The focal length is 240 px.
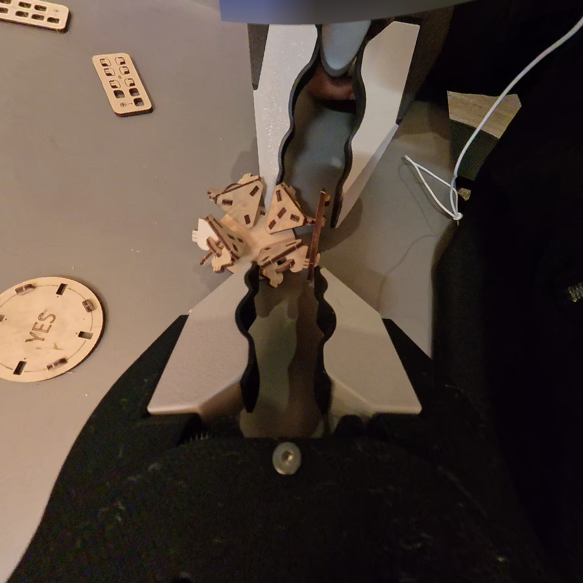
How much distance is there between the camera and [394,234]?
19.3 cm

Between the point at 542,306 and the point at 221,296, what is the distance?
0.17m

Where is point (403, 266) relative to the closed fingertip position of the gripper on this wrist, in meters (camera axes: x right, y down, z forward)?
(0.085, -0.005, 0.034)

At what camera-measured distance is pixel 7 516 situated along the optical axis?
105 millimetres

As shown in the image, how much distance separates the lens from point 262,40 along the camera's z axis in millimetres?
123

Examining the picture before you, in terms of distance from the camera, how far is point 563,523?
11.1 centimetres

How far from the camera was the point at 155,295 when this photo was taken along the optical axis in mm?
142

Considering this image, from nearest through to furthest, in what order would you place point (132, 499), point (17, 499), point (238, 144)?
point (132, 499)
point (17, 499)
point (238, 144)

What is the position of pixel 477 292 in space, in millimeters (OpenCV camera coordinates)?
(127, 1, 167)

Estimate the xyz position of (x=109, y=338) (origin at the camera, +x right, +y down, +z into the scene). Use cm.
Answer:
(-9.8, 2.5, 13.2)

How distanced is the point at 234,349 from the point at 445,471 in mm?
61

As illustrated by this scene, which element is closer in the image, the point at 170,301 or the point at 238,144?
the point at 170,301

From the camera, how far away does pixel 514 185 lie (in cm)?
16.7

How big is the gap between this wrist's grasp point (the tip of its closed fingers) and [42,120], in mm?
186

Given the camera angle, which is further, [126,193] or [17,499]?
[126,193]

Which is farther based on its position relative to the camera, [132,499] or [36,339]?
[36,339]

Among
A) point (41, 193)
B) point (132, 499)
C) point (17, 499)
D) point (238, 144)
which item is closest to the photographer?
point (132, 499)

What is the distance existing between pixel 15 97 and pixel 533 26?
1.218 feet

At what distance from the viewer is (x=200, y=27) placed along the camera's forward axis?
20.8 centimetres

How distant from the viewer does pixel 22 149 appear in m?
0.15

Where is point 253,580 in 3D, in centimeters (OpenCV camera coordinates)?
(-0.6, 4.3, 3.7)

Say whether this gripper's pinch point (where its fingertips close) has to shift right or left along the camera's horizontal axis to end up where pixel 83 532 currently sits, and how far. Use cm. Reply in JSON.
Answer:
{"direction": "left", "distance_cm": 3.5}

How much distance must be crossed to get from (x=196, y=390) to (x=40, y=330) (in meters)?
0.12

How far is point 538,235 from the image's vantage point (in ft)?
0.47

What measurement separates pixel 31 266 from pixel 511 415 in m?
0.28

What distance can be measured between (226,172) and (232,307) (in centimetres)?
12.2

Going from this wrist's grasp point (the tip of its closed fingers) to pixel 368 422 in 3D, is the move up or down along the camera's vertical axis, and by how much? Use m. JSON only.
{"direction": "down", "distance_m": 0.049}
